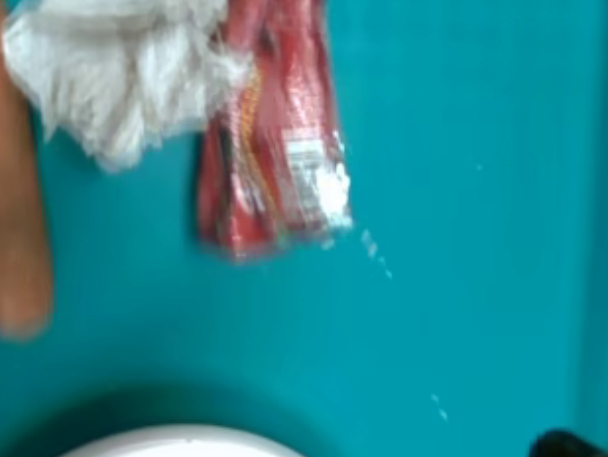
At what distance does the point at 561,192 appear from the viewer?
30.7 cm

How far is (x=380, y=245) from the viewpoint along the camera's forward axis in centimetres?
28.2

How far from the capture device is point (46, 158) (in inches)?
9.36

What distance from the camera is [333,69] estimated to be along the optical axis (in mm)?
269

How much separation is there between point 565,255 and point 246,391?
16.2 cm

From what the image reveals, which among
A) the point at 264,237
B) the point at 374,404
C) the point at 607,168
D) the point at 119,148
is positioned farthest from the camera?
the point at 607,168

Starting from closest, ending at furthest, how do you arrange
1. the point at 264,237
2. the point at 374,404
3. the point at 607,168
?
the point at 264,237, the point at 374,404, the point at 607,168

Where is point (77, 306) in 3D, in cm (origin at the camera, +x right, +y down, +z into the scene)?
(-9.0, 3.1, 24.6)

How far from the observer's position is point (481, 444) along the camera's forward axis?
30.6cm

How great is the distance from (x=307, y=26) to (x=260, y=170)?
0.180 feet

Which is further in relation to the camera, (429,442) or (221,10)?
(429,442)

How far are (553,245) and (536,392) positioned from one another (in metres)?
0.070

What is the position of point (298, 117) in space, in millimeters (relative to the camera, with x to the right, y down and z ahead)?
(-3, -42, 243)

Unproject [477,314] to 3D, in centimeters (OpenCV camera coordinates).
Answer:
(7.8, 3.9, 29.9)

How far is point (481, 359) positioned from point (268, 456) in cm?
11.0

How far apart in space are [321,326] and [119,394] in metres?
0.090

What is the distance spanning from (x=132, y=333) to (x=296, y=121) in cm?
10.7

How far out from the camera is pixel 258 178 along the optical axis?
9.34 inches

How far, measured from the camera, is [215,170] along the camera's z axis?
0.775 feet

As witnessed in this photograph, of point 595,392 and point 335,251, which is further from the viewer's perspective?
point 595,392

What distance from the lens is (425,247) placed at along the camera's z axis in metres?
0.289

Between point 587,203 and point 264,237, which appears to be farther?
point 587,203

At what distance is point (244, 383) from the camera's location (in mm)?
270
